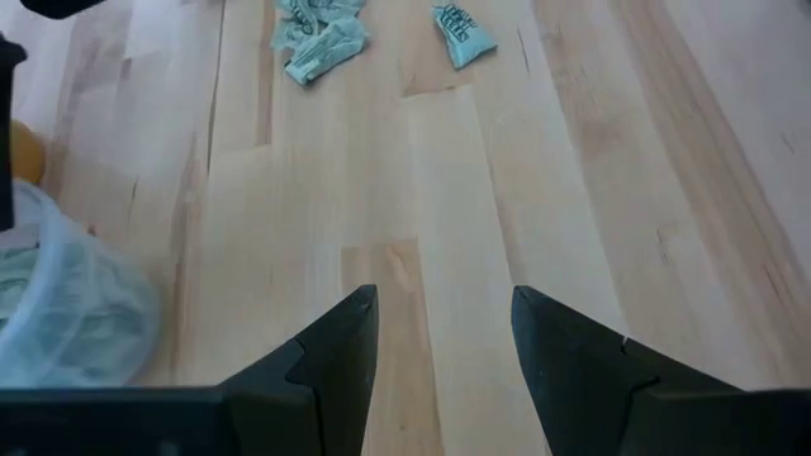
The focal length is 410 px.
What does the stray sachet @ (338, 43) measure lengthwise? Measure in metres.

Roughly 0.059 meters

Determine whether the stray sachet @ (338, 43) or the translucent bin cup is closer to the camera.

The translucent bin cup

